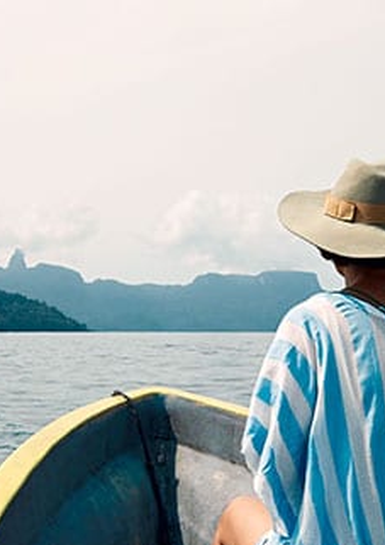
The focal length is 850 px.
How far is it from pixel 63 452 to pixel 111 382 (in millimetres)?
22171

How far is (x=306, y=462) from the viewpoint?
7.33 feet

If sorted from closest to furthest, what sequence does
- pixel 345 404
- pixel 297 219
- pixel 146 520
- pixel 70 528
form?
pixel 345 404 < pixel 297 219 < pixel 70 528 < pixel 146 520

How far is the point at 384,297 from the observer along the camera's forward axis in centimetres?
227

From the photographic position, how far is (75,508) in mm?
3761

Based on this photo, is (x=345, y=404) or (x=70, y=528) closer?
(x=345, y=404)

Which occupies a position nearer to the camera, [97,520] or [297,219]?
[297,219]

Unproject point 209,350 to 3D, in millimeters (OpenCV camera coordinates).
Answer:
(1080, 5357, 57881)

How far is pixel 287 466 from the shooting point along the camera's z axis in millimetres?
2221

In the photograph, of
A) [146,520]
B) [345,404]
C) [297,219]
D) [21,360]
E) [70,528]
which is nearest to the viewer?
[345,404]

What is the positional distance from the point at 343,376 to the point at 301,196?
0.74 metres

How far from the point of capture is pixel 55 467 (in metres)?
3.63

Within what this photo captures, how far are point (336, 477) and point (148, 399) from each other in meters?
2.93

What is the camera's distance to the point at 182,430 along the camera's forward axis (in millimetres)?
4998

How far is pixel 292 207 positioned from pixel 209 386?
20.1 metres

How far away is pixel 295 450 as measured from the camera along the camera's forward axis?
7.28ft

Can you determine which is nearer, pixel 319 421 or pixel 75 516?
pixel 319 421

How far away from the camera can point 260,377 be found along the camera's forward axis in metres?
2.34

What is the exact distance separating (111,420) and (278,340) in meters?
2.47

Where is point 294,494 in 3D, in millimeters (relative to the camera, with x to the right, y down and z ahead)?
(262, 582, 2246)

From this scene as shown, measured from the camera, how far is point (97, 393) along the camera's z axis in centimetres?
2146

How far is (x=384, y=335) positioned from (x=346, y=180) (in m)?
0.52

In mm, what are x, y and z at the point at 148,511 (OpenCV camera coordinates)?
(-242, 1304, 4592)
